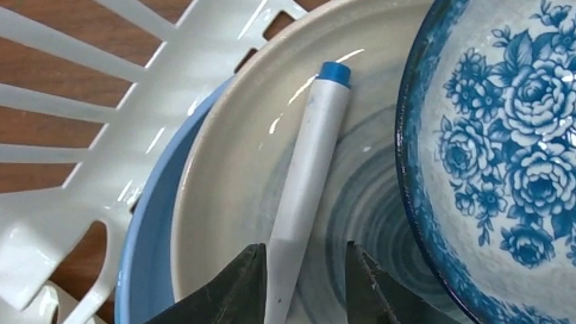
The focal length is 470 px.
- the blue flowered bowl near (538, 119) left/right of gripper: right
- the white pen near (329, 93) camera distance: 16 centimetres
- fingers to the blue flowered bowl near (538, 119) forward along the gripper's pointing direction: 4 centimetres
